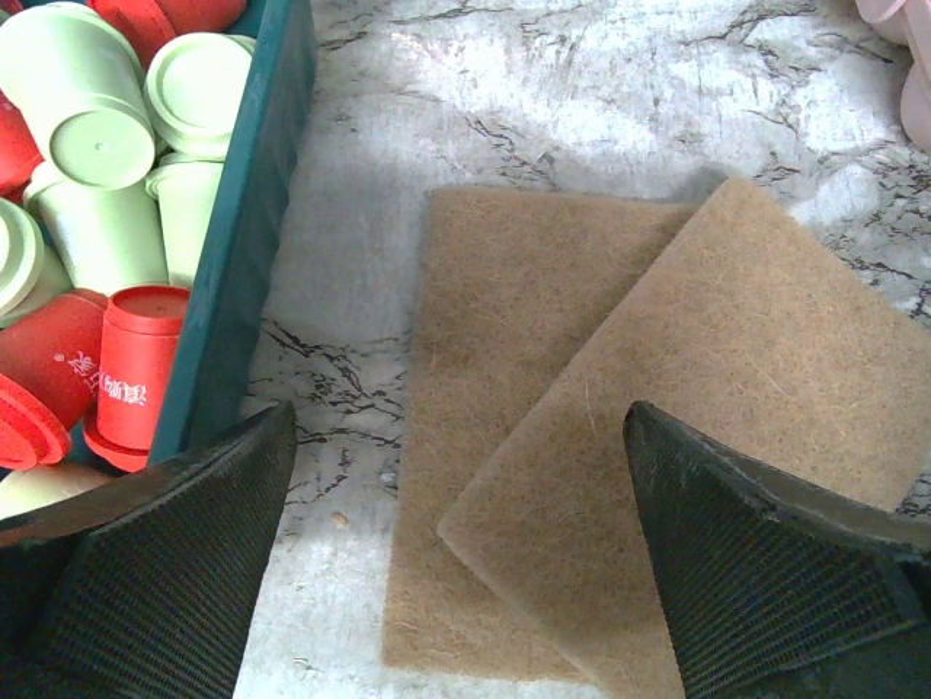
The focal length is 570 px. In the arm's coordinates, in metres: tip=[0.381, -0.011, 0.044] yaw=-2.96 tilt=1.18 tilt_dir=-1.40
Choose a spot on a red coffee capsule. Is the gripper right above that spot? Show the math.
Red coffee capsule: at (143, 319)
Where the gripper would land: (448, 436)
Gap right in the picture: about -0.072 m
Gap up in the picture: about 0.020 m
Picture right, in the arm's axes = (cos(yaw), sin(yaw)) = (cos(-2.96), sin(-2.96)) = (-0.984, -0.181)
Picture up, in the arm's axes = (-sin(yaw), cos(yaw)) = (0.181, -0.984)
Move = gap right * picture right + gap up * picture up = -0.072 * (-0.984, -0.181) + 0.020 * (0.181, -0.984) = (0.074, -0.007) m
Goal = tip + move = (0.381, -0.011) + (0.074, -0.007) = (0.455, -0.018) m
Distance to move = sqrt(0.074^2 + (-0.007)^2) = 0.074 m
Lined up (within 0.02 m)? 0.074 >= 0.02, so no
